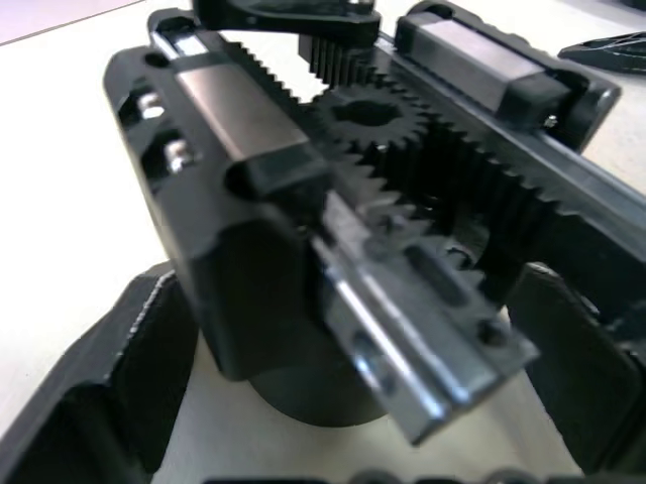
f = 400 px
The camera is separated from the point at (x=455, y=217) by 65 mm.
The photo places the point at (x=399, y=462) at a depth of 82 mm.
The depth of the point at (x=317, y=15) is 71 mm.
